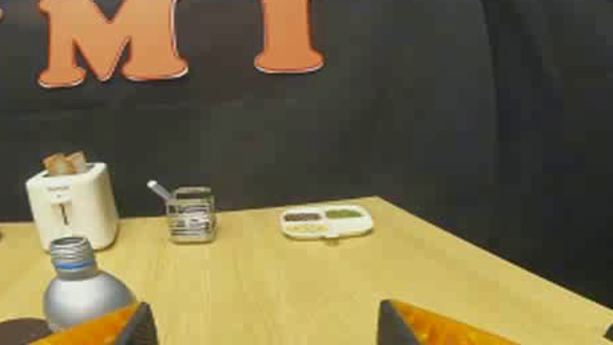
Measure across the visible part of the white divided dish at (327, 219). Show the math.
Actual size ~ 17.5 cm
Opposite edges: (279, 221), (373, 221)
Size in the image = 373 - 279 = 94 px
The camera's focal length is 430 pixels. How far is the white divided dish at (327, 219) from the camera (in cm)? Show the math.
Depth = focal length * actual size / size in the image = 430 * 17.5 / 94 = 80.1 cm
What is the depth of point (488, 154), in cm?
100.6
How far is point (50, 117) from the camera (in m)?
0.941
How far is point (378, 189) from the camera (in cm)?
100.6
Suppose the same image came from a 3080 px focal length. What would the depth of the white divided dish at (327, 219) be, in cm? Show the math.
Depth = focal length * actual size / size in the image = 3080 * 17.5 / 94 = 573.4 cm
